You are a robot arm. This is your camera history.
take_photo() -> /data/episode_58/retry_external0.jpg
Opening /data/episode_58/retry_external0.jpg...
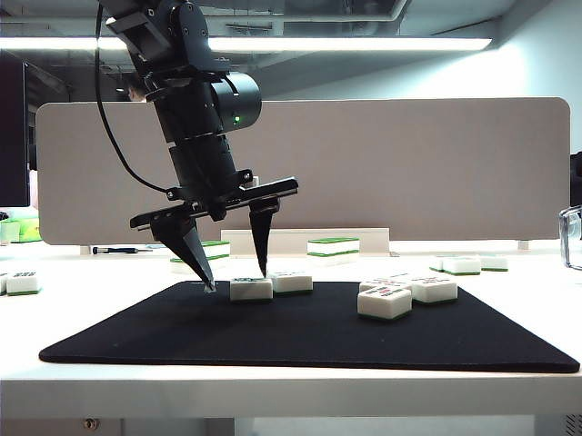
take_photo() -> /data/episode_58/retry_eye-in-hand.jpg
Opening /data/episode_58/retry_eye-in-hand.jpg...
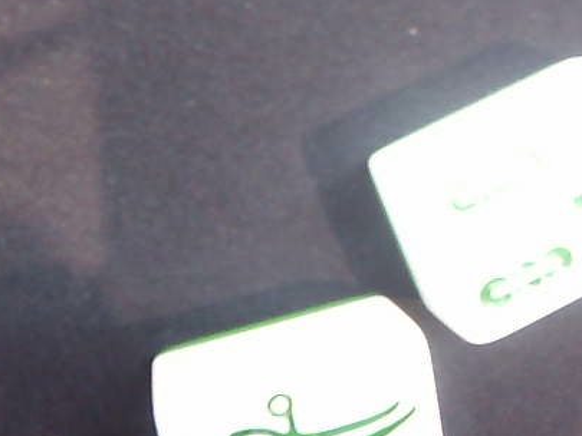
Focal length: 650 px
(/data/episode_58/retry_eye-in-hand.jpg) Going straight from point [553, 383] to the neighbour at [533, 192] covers 5.5 cm.
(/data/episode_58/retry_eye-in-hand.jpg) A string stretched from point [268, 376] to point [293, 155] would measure 3.8 cm.
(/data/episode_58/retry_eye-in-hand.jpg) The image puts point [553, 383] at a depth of 13.7 cm.
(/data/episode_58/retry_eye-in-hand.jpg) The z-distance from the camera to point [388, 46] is 11.4 cm.
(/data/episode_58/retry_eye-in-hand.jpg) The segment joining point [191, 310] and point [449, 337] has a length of 5.1 cm.
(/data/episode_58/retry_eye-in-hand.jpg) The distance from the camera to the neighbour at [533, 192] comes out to 10.2 cm.
